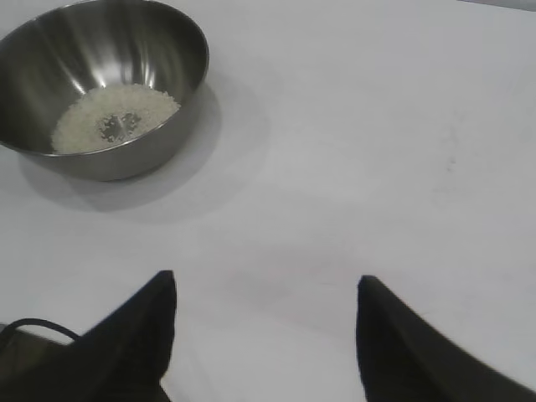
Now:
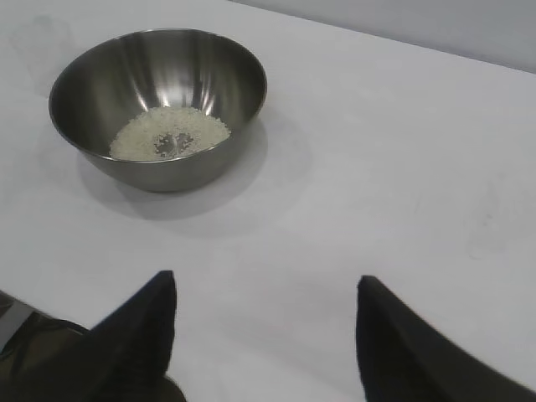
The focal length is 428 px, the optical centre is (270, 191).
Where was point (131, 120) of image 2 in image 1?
[70, 105]
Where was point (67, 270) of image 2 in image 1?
[28, 279]
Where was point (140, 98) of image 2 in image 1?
[74, 81]
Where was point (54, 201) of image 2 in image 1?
[0, 208]
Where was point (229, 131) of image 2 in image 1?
[178, 104]
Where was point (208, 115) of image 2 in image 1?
[152, 89]
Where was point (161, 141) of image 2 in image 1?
[106, 124]
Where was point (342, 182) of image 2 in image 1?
[303, 141]
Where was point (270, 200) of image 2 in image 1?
[232, 171]
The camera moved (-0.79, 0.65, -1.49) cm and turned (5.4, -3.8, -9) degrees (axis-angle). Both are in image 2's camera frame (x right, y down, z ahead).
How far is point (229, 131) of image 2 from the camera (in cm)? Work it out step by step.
In image 1: (178, 104)
Lens distortion: small
Corrected for the turn = (178, 104) rotated by (-5.4, 3.8, 9) degrees = (220, 135)
Disparity in x = 220 − 229 = -9 px, too small to triangulate
Estimated depth ≈ 43.5 cm
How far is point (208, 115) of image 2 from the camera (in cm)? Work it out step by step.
In image 1: (152, 89)
Lens distortion: small
Corrected for the turn = (152, 89) rotated by (-5.4, 3.8, 9) degrees = (198, 118)
Disparity in x = 198 − 208 = -10 px
Pixels from centre = 198 − 270 = -72 px
Depth = (focal length × move right − pixels from centre × move ahead) ÷ disparity = (428 × (-0.79) − (-72) × (-1.49)) ÷ (-10) = (-338.12 − 107.28) ÷ (-10) = -445.4 ÷ (-10) = 44.5 cm
